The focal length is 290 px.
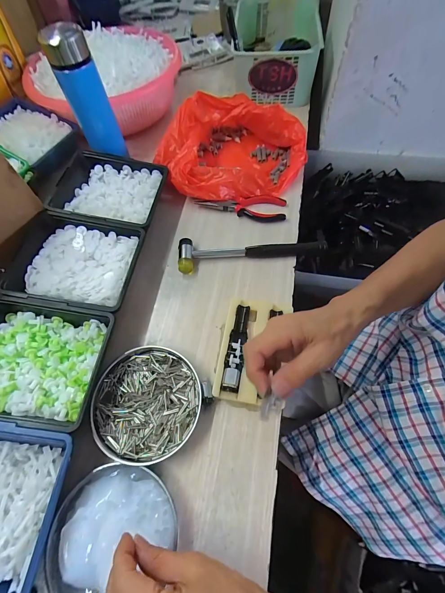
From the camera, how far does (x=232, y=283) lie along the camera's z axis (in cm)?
44.9

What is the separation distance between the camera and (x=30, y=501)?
295 mm

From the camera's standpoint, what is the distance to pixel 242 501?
0.316m

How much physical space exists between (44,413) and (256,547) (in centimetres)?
27.4

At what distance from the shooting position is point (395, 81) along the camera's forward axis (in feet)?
1.797

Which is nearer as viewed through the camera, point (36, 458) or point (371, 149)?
point (36, 458)

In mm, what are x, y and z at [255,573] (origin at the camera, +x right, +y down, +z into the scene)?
(33, 275, 284)

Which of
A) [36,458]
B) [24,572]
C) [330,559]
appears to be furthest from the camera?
[330,559]

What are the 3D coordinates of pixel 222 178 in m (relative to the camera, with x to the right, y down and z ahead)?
(0.000, -0.210, 0.507)

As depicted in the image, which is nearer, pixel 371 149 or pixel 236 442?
pixel 236 442

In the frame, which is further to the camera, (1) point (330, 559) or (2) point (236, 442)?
(1) point (330, 559)

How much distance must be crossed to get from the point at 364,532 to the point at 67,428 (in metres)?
0.424

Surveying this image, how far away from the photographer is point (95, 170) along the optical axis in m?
0.524

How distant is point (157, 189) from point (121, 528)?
472 millimetres

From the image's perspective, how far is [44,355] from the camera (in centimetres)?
36.9

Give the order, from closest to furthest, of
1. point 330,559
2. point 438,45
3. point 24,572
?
point 24,572, point 438,45, point 330,559

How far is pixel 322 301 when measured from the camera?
0.596 metres

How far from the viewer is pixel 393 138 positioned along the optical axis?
633 mm

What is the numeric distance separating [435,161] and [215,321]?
645mm

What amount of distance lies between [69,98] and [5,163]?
200mm

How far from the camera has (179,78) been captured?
0.801 m

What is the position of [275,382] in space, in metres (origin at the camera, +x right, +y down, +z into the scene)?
(0.049, 0.079, 0.265)

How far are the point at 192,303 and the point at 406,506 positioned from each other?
1.257ft
